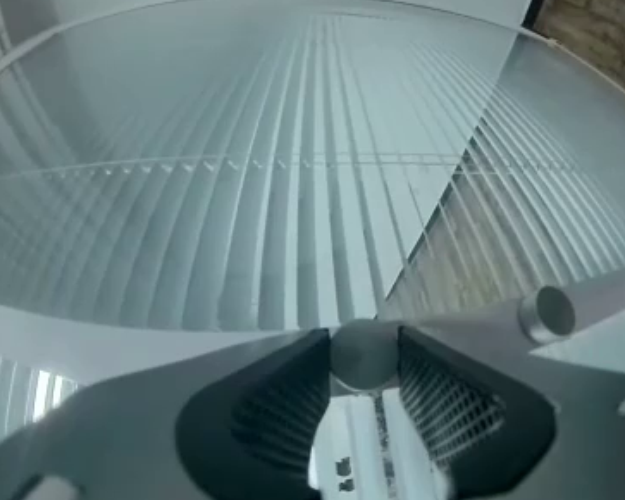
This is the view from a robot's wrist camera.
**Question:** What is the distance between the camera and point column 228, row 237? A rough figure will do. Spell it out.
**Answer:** nineteen centimetres

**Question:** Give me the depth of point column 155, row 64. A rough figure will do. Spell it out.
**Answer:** thirty-five centimetres

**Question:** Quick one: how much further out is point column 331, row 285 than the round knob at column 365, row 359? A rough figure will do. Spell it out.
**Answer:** six centimetres

